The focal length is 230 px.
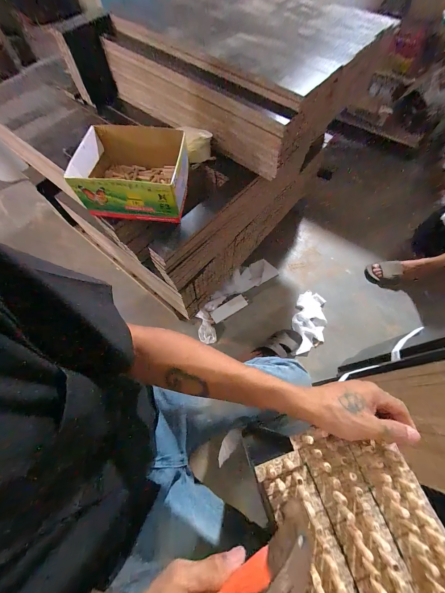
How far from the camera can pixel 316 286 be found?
1.177 metres

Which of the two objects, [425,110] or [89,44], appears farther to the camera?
[425,110]

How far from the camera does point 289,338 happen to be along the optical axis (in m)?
1.010

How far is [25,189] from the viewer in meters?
1.269

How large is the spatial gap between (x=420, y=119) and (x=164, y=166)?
1.361 metres

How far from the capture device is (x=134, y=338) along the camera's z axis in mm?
316

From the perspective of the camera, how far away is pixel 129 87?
0.721 m

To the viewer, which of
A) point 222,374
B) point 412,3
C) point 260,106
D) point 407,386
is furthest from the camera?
point 412,3

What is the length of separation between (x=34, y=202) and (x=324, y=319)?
5.460 feet

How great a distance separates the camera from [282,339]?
3.288 ft

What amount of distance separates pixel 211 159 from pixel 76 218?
61.1cm

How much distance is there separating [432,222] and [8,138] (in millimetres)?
1740

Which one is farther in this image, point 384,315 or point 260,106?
point 384,315

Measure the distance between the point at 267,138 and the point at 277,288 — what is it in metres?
0.704

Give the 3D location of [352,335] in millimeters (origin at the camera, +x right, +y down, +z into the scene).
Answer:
(600, 181, 1049)

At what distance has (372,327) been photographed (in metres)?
1.028

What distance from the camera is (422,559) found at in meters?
0.233

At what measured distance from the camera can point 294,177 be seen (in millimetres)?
916

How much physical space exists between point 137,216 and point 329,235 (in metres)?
1.082

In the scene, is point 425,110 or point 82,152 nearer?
point 82,152

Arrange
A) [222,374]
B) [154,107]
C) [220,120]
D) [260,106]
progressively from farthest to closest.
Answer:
[154,107], [220,120], [260,106], [222,374]

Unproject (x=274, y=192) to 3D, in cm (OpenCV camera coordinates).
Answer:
(17.9, -36.2, 79.1)

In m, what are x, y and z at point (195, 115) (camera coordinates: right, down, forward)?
(-0.079, -0.525, 0.659)
